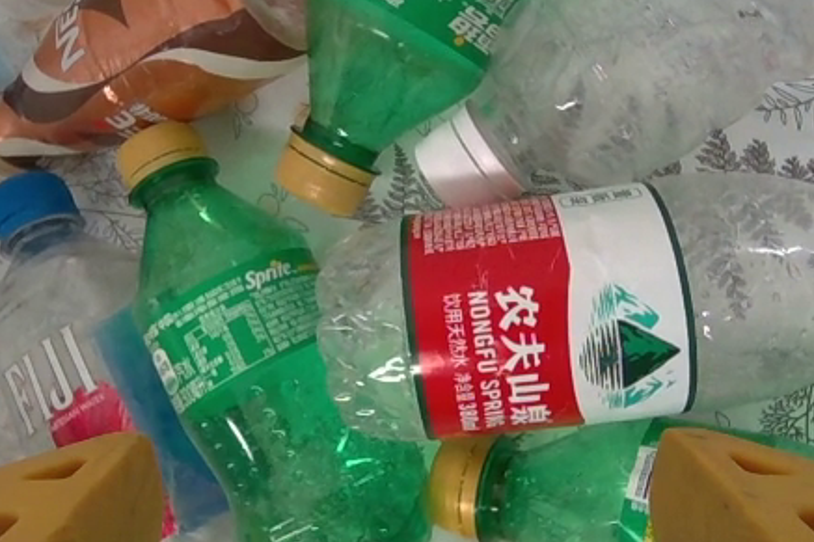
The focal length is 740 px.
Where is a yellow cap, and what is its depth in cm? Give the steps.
Location: (162, 146)
Edges: (119, 166), (196, 133)
Apparent size = √((196 − 119)² + (166 − 133)²) = 84 px
True size ≈ 2.8 cm
Distance from the camera = focal length × true size / apparent size = 740 × 2.8 / 84 = 24.7 cm
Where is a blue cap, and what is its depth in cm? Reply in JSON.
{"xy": [30, 198], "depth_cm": 27.0}
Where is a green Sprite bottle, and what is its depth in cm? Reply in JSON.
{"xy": [569, 500], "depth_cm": 19.2}
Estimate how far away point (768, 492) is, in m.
0.073
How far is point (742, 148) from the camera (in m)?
0.225
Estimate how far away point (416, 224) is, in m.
0.194
